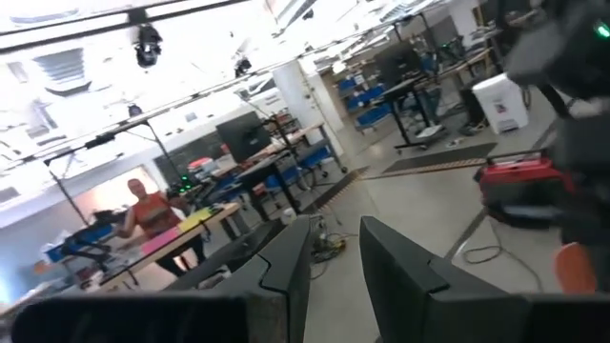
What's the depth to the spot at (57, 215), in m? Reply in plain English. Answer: The spot at (57, 215) sits about 4.35 m away.
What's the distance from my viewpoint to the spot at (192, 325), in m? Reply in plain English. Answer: Somewhere near 0.04 m.
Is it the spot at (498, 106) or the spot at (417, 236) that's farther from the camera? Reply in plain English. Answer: It would be the spot at (498, 106).
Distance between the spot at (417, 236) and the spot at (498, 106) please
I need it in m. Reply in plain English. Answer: Looks like 1.99 m.
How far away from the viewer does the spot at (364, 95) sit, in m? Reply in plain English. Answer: It's roughly 6.18 m from the lens.
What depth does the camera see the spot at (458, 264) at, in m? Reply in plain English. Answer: 1.90 m, roughly.
